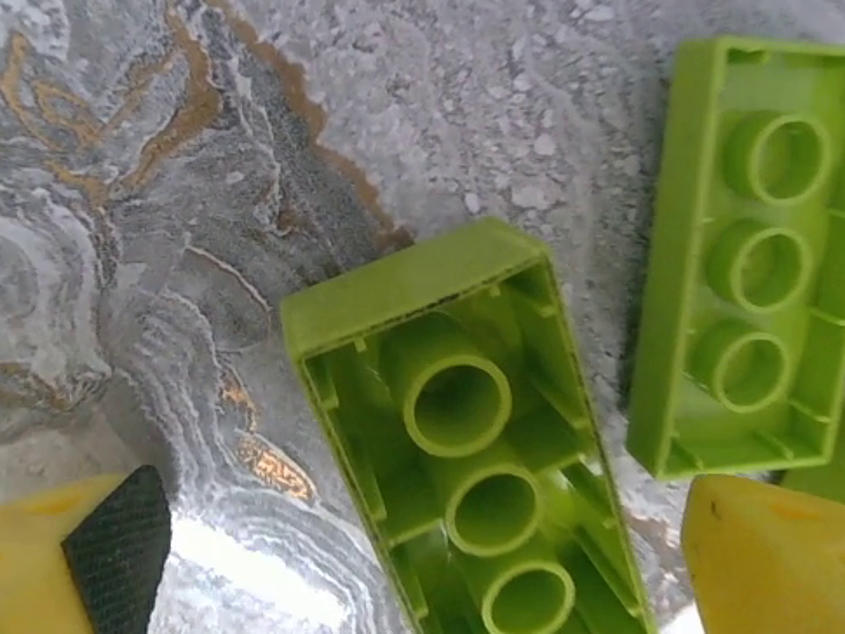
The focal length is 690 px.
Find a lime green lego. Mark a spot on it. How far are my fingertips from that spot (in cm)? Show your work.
Where the fingertips would meet: pixel (418, 512), depth ≈ 9.3 cm
Lime green lego: pixel (432, 354), depth ≈ 8.1 cm
Forward = object depth − fingertip depth = 8.1 − 9.3 = -1.2 cm
Right of the fingertips ≈ 0.2 cm
Down from the fingertips ≈ -2.3 cm
Straight-line distance = √(forward² + right² + down²) = √((-1.2)² + 0.2² + (-2.3)²) = 2.6 cm
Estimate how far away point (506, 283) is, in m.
0.092
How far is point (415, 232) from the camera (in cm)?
9.8
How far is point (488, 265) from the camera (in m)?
0.082
